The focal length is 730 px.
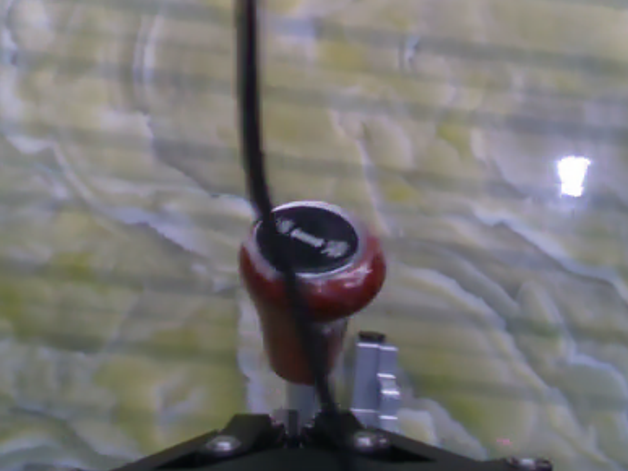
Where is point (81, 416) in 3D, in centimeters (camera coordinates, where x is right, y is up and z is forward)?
(-13.9, -10.8, 44.0)

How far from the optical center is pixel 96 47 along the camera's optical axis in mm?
430

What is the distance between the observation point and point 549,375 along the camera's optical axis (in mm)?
448

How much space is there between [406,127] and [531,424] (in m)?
0.20

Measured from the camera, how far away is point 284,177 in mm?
438

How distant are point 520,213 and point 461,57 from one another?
10.0cm

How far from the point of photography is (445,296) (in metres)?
0.44

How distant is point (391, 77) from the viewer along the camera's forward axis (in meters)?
0.44

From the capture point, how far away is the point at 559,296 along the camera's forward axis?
44.6 cm

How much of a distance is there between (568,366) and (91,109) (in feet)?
1.06

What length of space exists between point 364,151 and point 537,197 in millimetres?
108

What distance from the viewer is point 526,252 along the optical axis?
44.5 centimetres

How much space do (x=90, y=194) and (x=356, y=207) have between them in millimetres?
159

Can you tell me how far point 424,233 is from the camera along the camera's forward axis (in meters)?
0.44

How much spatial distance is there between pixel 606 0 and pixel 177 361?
33.5 centimetres

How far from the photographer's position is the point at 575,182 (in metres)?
0.44

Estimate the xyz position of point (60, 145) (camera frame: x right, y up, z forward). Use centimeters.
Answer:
(-15.0, 5.3, 43.2)

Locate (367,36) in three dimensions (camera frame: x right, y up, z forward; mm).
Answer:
(32, 119, 435)
